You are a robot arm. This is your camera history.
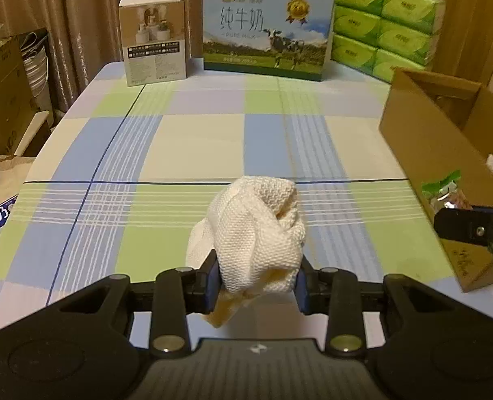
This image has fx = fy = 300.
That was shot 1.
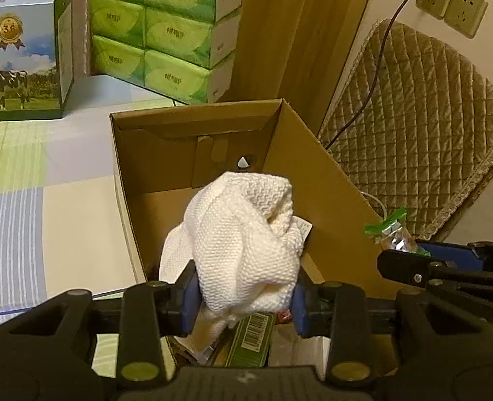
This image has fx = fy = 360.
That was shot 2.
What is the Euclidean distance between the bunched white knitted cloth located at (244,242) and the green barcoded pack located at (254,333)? around 20.0cm
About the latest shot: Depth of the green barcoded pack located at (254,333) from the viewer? around 30.5cm
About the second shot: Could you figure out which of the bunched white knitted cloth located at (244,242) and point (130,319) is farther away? the bunched white knitted cloth located at (244,242)
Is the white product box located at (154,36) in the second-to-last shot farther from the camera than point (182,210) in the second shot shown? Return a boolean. true
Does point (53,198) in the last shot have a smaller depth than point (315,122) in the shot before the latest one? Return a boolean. true
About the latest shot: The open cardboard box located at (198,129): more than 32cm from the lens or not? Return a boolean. true
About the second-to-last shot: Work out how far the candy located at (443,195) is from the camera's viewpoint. around 16.6cm
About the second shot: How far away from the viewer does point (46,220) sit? around 40.3cm
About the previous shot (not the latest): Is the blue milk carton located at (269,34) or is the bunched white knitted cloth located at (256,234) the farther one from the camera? the blue milk carton
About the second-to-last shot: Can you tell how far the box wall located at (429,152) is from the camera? around 35.7cm
